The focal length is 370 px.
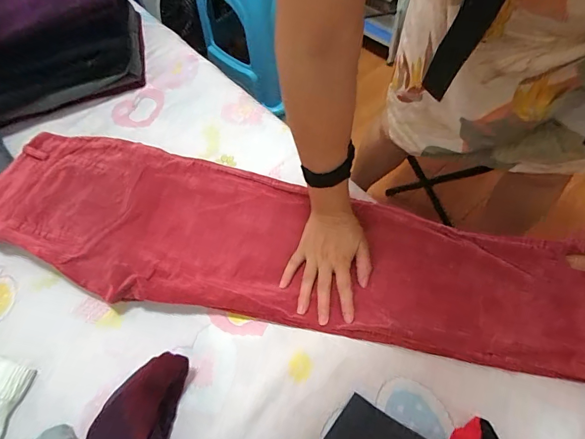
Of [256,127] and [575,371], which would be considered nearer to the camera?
[575,371]

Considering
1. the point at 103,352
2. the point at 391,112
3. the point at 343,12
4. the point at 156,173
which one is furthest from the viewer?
the point at 391,112

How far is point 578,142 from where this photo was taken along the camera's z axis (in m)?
0.527

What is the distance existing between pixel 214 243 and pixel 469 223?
0.797 metres

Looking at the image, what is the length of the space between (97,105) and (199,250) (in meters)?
0.421

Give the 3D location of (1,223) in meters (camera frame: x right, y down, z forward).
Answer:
(-0.442, 0.006, 0.561)

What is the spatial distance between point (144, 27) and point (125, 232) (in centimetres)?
54.5

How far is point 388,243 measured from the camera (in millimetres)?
519

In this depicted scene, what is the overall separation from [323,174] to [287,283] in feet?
0.520

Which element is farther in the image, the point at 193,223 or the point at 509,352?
the point at 193,223

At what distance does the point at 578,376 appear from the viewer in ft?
1.380

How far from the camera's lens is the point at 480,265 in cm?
50.4

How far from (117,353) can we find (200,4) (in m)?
1.097

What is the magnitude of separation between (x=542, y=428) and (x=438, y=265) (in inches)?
8.05

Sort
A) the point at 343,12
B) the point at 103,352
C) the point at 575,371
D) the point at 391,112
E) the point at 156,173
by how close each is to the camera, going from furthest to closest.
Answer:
the point at 391,112
the point at 156,173
the point at 103,352
the point at 575,371
the point at 343,12

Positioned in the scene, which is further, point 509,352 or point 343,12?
point 509,352

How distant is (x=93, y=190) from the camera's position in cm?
60.5

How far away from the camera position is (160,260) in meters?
0.537

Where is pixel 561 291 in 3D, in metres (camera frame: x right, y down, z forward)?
(0.338, 0.090, 0.478)

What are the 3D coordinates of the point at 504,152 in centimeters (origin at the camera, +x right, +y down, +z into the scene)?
(32.9, -10.3, 58.8)

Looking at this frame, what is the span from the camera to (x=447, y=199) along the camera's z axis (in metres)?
1.116

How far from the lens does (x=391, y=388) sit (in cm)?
44.7

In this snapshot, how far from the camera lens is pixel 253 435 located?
17.22 inches
